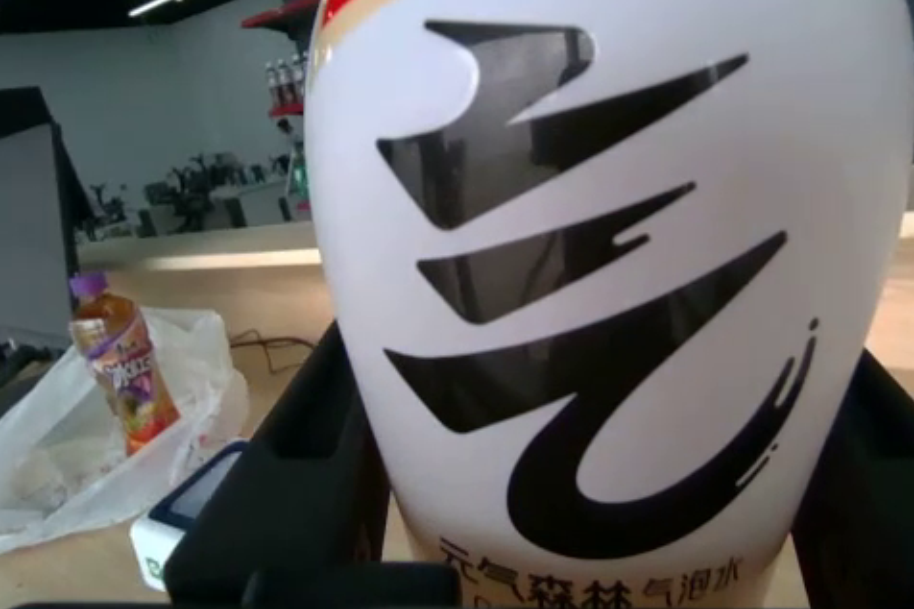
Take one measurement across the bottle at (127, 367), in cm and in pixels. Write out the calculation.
True size ≈ 17.7 cm
Endpoints: (83, 276), (159, 433)
Size in the image = √((159 − 83)² + (433 − 276)²) = 174 px
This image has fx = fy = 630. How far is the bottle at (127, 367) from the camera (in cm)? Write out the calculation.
Depth = focal length × true size ÷ size in the image = 630 × 17.7 ÷ 174 = 64.1 cm
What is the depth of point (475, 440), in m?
0.068
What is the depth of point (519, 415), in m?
0.065
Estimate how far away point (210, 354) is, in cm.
73.3
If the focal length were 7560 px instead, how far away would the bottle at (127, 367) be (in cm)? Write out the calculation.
Depth = focal length × true size ÷ size in the image = 7560 × 17.7 ÷ 174 = 769.0 cm
